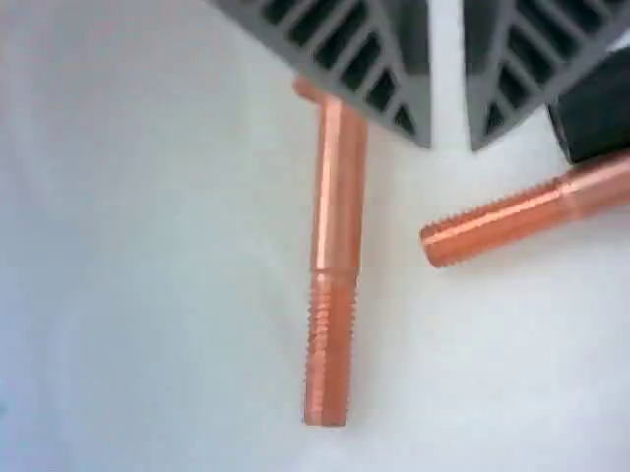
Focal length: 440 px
the spot at pixel (2, 381) camera depth (meters):
0.19
